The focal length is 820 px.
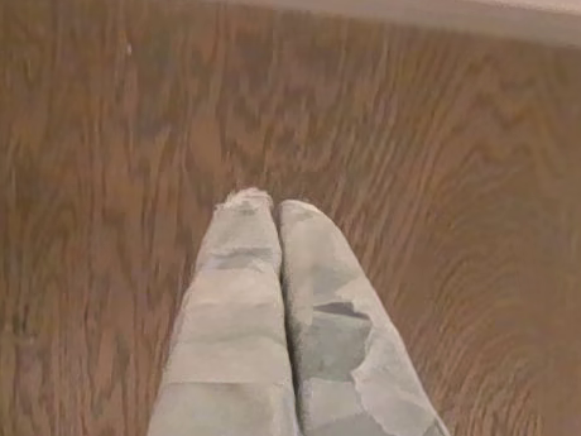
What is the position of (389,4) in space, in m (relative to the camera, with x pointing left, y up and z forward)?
(-0.070, 0.155, 0.615)

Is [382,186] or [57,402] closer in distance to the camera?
[57,402]

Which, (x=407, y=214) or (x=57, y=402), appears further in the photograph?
(x=407, y=214)

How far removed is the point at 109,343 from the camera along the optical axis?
0.572 meters

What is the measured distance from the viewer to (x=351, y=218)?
609mm

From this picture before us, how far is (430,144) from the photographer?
623 mm

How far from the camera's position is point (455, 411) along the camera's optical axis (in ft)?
1.964

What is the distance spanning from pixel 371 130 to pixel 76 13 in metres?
0.237

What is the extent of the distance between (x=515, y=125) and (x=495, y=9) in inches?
3.41

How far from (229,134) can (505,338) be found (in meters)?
0.251

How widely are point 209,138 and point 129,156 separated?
0.060 m

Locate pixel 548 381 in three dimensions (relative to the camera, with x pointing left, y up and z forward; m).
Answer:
(-0.186, -0.120, 0.613)

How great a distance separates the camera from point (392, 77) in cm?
62.7

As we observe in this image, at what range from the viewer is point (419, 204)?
61.6 cm

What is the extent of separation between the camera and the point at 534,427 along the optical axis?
60.7 centimetres

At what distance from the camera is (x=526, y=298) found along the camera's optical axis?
618 millimetres

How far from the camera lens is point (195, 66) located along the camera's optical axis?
23.96 inches

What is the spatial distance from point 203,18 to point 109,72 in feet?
0.269

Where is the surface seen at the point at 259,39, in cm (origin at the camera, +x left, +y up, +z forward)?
(2.5, 13.2, 61.8)

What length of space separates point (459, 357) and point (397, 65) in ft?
0.724
